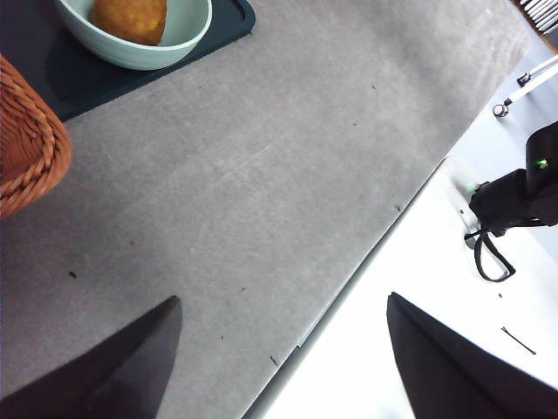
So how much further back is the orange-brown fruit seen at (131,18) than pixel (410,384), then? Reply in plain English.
Roughly 20.3 centimeters.

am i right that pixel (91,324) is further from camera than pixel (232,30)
no

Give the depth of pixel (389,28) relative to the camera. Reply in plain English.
55.8 centimeters, roughly.

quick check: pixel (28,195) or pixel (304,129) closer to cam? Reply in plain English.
Pixel (28,195) is closer.

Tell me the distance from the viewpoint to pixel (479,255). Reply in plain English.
Around 47.1 centimeters.

